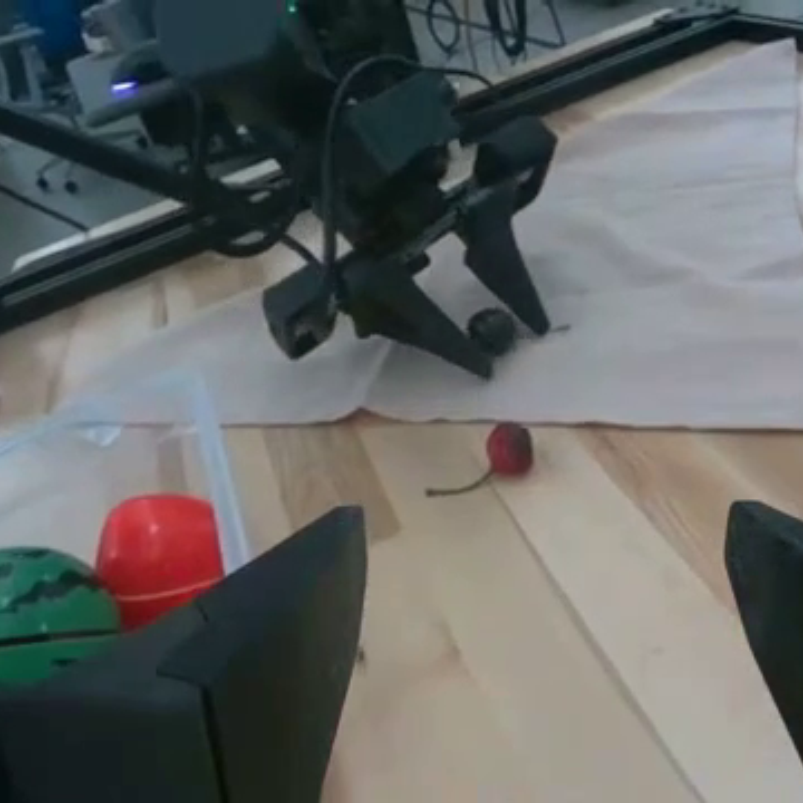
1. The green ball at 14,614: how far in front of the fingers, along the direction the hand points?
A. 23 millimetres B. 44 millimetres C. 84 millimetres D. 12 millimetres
C
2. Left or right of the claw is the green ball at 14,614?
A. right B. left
B
